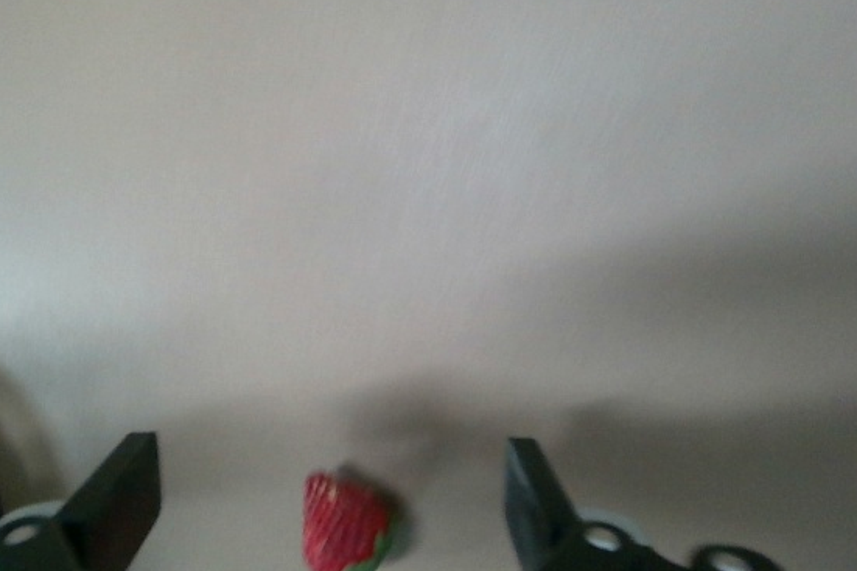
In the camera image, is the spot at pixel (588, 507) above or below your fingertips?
below

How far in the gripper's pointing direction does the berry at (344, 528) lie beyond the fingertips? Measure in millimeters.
30 mm

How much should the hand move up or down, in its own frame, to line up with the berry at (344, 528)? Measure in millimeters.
down: 42 mm

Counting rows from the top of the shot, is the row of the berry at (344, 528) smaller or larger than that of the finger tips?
larger

